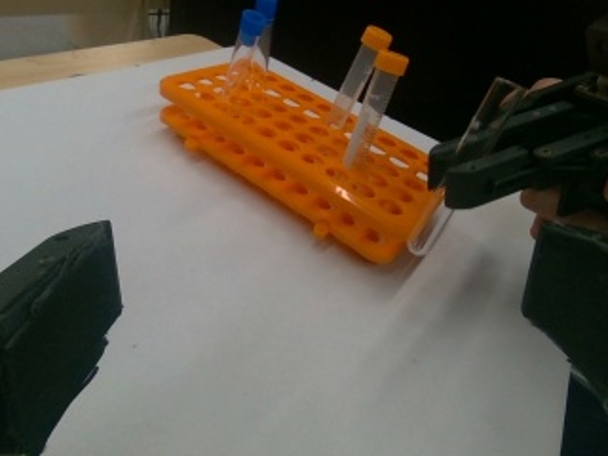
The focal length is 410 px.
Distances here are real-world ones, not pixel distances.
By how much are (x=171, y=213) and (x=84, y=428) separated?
0.509 feet

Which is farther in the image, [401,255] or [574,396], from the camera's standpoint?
[401,255]

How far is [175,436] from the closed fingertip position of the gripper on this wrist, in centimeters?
13.5

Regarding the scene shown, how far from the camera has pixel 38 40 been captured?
6.166 feet

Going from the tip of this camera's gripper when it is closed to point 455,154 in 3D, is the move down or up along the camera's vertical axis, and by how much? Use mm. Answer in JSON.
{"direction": "up", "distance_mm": 41}

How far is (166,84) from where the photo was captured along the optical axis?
1.121 ft

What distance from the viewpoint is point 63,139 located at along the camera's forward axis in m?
0.33

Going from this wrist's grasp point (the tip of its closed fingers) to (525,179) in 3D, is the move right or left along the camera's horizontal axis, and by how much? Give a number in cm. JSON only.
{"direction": "right", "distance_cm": 10.6}

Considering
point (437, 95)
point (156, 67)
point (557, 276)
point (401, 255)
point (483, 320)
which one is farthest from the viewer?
point (437, 95)

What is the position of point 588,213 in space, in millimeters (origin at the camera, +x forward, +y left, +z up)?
(252, -166, 8)

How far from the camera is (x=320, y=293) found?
278mm

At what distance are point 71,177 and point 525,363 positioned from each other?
0.34m

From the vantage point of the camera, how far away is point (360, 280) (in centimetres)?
29.8

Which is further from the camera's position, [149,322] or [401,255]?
[401,255]

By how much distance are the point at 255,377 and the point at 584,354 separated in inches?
6.67

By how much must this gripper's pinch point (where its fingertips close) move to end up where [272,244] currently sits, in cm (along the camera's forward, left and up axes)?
(18.9, 2.6, -1.0)

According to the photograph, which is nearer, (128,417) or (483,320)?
(128,417)

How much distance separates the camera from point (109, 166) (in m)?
0.32

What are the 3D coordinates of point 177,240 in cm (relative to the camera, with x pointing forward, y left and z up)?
(27.8, 8.7, -0.8)

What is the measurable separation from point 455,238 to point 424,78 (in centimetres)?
79.6

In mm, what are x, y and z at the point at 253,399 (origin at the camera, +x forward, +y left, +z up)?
(210, 26, -88)

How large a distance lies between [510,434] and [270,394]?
138 millimetres

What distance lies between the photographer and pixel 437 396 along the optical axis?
0.24 meters

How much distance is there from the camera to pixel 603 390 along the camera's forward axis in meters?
0.08

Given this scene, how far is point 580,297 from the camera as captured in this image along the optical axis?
81 mm

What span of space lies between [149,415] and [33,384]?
0.15 m

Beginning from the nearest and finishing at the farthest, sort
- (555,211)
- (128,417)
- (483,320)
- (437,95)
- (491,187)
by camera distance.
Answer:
(128,417) → (491,187) → (555,211) → (483,320) → (437,95)
